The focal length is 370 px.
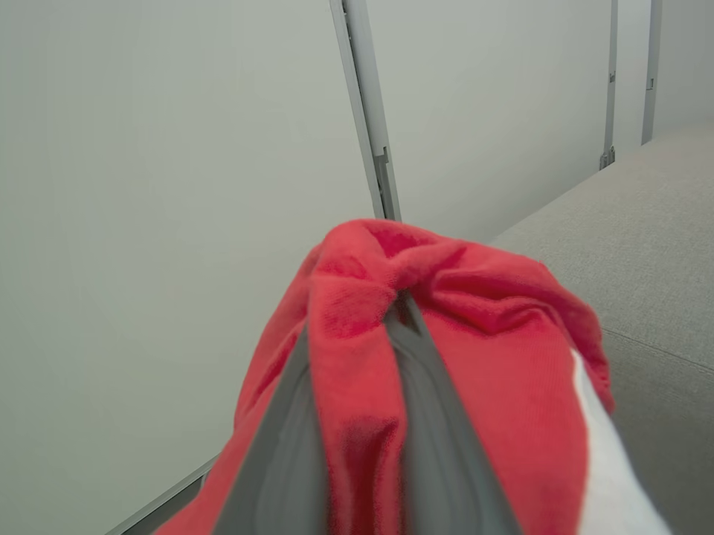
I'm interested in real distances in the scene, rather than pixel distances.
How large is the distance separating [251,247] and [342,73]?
361 mm

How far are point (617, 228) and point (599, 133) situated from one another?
3.427ft

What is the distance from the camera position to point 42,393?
0.511 metres

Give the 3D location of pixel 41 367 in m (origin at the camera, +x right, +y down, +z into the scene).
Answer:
(-0.434, 0.138, 0.503)

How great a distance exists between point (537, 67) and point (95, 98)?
1.046 meters

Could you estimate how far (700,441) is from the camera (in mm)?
317

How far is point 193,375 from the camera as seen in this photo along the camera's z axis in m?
0.636

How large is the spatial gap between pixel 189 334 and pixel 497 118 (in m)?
0.884

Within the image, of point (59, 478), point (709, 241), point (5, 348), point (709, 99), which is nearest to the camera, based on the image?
point (709, 241)

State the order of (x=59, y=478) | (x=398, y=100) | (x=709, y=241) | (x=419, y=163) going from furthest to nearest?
(x=419, y=163) > (x=398, y=100) > (x=59, y=478) > (x=709, y=241)

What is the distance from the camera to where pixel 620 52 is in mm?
1172

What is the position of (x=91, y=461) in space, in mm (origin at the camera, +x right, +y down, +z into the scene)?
(-414, 304, 571)

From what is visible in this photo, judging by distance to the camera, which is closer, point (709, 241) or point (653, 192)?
point (709, 241)

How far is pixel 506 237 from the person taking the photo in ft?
2.026

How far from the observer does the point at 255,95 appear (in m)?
0.581

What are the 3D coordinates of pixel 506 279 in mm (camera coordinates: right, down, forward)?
(38, 3, 90)

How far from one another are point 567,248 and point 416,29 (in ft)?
1.772

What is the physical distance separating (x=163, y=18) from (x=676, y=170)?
0.878 meters

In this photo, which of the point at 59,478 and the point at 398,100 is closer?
the point at 59,478

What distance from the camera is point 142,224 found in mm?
535

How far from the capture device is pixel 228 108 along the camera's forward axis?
563 millimetres

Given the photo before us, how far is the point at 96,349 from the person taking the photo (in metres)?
0.538
